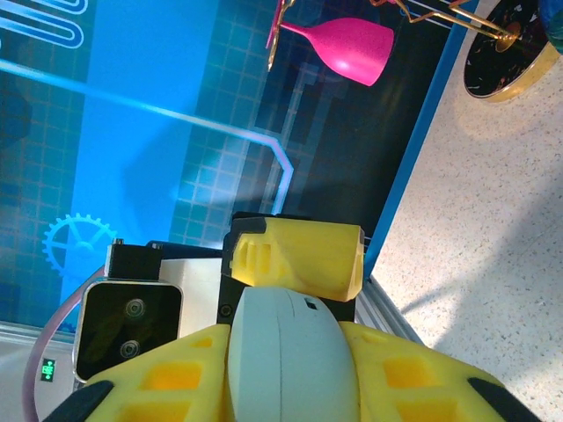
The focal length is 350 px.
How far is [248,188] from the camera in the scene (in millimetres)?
686

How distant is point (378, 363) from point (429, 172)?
559mm

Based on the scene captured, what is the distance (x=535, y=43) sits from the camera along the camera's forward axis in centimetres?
38.9

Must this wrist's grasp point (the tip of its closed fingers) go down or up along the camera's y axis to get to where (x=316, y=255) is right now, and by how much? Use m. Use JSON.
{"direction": "up", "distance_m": 0.022}

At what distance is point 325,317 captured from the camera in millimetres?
84

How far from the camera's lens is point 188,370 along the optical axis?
6.9 centimetres

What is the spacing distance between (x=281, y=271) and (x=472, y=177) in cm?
44.7

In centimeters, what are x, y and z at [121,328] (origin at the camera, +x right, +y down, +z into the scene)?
(-7.0, 4.9, 14.8)

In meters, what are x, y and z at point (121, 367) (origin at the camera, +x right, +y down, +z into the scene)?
(-0.033, 0.031, 0.069)

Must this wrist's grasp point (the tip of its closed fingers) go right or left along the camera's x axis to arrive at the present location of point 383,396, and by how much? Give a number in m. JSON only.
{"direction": "right", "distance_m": 0.017}

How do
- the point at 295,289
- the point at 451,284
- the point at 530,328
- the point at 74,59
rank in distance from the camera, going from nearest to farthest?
the point at 295,289 < the point at 530,328 < the point at 451,284 < the point at 74,59

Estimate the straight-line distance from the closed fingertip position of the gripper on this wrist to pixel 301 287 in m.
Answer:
0.016

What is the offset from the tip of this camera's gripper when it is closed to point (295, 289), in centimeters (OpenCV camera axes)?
(0.2, -1.3, 0.8)

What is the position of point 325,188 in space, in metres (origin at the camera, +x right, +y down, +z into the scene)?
(0.088, -0.053, 0.704)

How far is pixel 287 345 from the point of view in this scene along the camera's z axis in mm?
72

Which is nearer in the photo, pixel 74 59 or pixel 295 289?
pixel 295 289

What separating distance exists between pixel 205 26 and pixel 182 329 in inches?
22.61

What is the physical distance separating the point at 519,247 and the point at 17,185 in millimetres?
800

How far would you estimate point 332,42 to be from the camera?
489 millimetres

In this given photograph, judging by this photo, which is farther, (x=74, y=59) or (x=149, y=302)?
(x=74, y=59)

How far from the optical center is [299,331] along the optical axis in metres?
0.076

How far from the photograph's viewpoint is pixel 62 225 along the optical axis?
665mm

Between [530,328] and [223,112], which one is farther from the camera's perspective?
[223,112]

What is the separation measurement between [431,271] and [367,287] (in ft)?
0.663

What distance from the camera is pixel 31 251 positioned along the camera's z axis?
675 millimetres

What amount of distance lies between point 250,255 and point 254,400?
0.240 ft

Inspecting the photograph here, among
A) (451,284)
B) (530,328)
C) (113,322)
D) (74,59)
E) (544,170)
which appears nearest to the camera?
(113,322)
